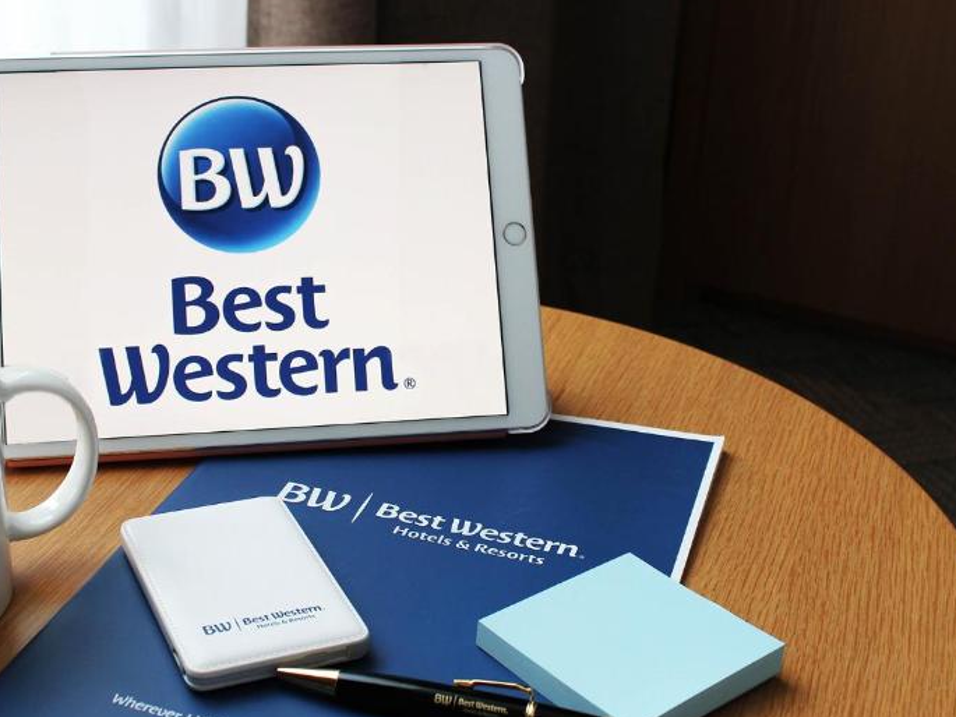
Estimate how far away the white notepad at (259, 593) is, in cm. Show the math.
Edges: (121, 526), (370, 644)
Actual size ≈ 12.2 cm
Size in the image = √((370 - 121)² + (644 - 526)²) = 276 px
Focal length ≈ 1370 px
Distance from the camera = focal length × actual size / size in the image = 1370 × 12.2 / 276 = 60.6 cm
